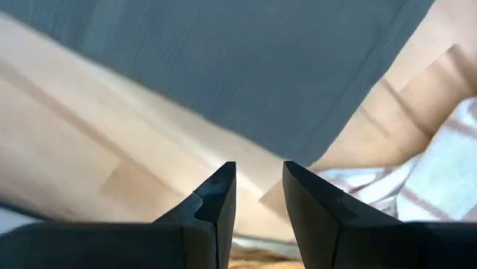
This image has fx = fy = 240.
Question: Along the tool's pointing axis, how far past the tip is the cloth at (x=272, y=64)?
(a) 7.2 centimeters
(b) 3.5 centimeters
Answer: a

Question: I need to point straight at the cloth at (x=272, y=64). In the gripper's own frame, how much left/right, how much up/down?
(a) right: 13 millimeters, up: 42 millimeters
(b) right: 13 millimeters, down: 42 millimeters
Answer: a

